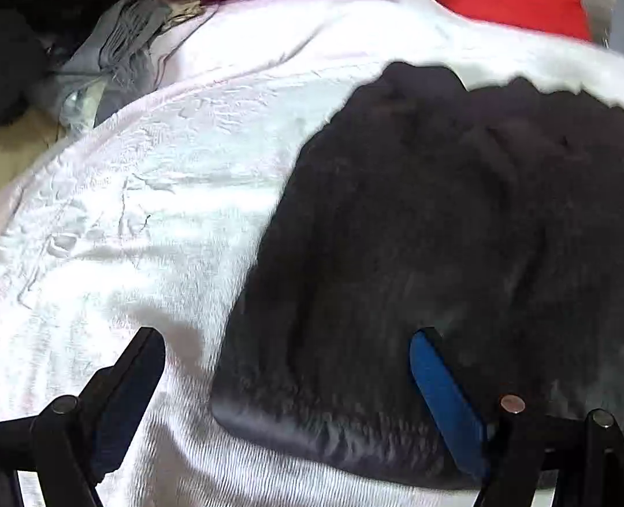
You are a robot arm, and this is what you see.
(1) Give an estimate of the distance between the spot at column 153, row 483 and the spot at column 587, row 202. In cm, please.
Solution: About 26.6 cm.
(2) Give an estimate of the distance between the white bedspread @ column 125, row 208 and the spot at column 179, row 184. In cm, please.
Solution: About 5.6 cm.
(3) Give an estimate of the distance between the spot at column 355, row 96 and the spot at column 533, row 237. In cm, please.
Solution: About 15.8 cm.
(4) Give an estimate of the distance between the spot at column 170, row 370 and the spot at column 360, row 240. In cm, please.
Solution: About 12.7 cm.
